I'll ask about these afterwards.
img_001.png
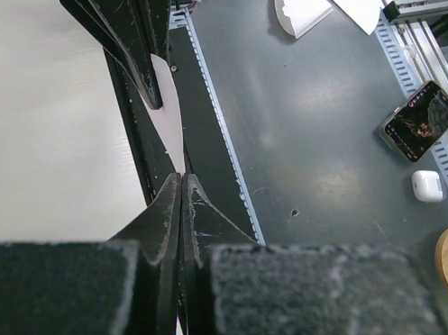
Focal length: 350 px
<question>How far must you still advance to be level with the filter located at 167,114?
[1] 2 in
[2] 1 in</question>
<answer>1</answer>
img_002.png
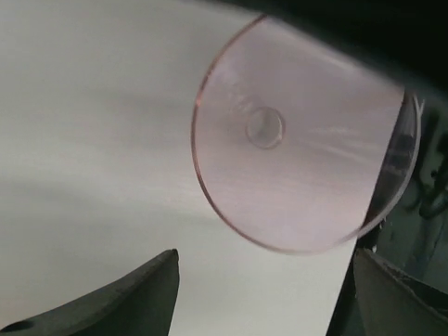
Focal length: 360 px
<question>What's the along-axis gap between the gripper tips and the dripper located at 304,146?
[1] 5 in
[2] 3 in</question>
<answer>1</answer>
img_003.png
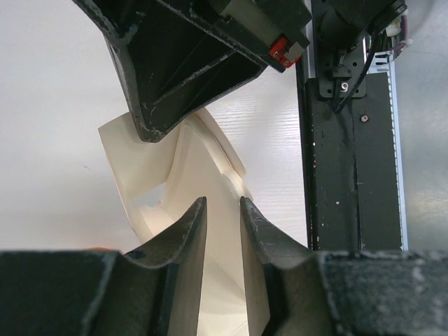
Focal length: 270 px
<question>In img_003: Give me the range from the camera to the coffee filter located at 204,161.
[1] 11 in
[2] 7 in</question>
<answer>2</answer>
